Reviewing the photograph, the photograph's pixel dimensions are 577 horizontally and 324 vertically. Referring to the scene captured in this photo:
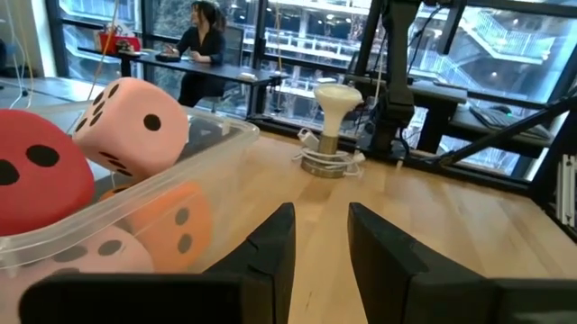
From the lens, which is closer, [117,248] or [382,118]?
[117,248]

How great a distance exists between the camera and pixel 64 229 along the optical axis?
0.480 feet

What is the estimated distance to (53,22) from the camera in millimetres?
3422

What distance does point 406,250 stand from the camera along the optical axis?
0.227 ft

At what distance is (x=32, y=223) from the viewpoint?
7.43 inches

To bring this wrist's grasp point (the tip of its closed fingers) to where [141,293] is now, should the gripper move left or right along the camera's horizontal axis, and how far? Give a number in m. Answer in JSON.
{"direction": "left", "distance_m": 0.029}

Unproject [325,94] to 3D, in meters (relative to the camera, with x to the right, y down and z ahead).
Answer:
(0.068, -0.137, 0.574)

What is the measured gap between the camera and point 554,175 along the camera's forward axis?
606 mm

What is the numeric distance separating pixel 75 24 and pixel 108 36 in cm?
148.1

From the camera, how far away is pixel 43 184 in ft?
0.648

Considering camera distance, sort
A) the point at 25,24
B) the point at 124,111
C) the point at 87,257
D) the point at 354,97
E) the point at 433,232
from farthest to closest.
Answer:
the point at 25,24 > the point at 354,97 > the point at 433,232 > the point at 124,111 > the point at 87,257

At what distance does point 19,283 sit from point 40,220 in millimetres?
67

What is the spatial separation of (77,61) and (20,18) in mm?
642

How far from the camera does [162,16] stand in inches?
120.34

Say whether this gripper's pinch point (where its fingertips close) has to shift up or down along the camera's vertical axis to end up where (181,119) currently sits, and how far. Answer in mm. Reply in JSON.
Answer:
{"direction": "up", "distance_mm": 67}

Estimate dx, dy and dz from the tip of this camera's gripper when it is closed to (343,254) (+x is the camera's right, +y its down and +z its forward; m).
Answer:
(0.060, 0.100, 0.278)

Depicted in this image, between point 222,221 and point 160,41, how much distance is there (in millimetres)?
3424

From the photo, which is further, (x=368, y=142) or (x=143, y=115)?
(x=368, y=142)

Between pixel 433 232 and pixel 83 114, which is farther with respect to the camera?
pixel 433 232

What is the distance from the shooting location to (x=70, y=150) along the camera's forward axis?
0.214 meters

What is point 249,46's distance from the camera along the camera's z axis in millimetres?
2978

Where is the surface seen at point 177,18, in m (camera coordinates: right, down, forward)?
(-1.191, -1.530, 3.023)

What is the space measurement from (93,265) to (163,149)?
13.3cm

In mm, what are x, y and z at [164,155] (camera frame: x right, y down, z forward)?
(-126, -9, 289)

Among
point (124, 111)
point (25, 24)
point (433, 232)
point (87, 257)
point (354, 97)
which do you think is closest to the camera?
point (87, 257)

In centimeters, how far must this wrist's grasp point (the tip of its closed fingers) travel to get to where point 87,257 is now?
15.8

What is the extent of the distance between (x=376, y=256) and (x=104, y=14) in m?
4.171
